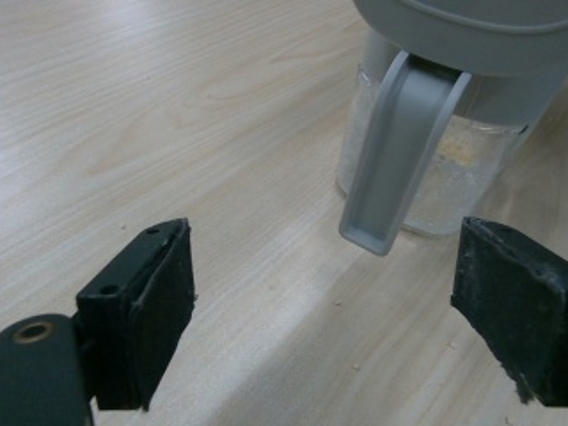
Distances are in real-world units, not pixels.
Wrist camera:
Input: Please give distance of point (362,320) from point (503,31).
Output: 0.11 m
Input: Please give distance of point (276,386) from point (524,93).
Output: 0.13 m
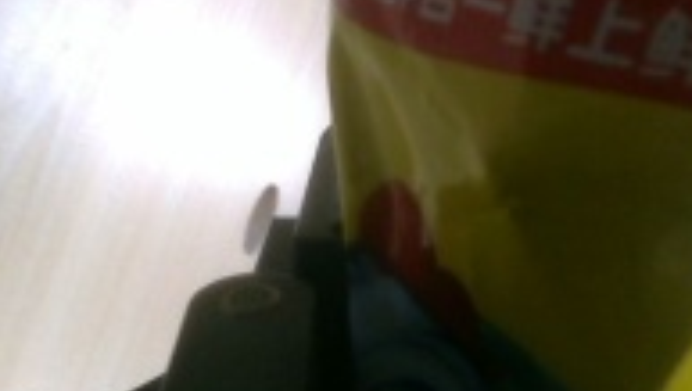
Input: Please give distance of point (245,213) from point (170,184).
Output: 0.13 m
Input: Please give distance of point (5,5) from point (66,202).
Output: 0.10 m
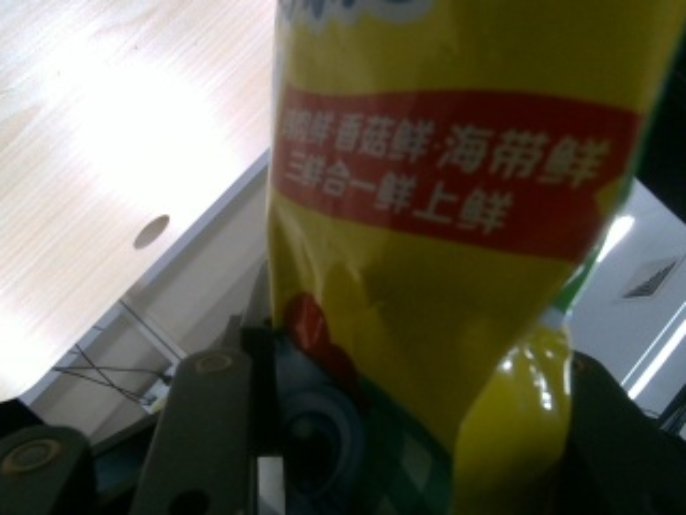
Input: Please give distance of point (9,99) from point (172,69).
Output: 0.12 m
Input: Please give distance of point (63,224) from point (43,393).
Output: 2.31 m
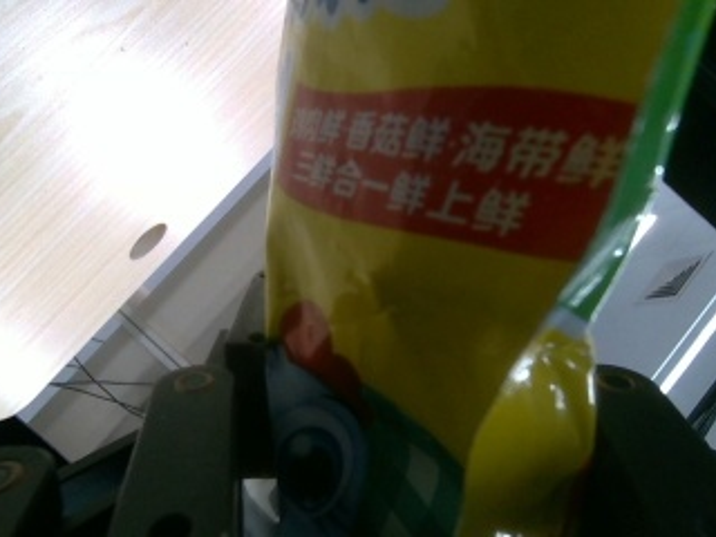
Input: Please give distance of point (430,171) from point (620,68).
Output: 0.02 m
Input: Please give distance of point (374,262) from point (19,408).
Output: 0.74 m
